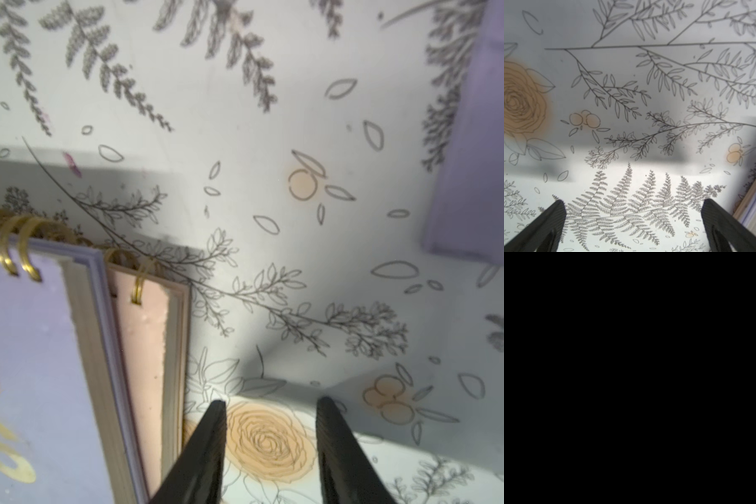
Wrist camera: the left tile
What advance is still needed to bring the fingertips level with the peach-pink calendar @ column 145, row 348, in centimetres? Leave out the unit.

0.6

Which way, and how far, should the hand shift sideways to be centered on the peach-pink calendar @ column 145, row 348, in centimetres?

4.0 to the left

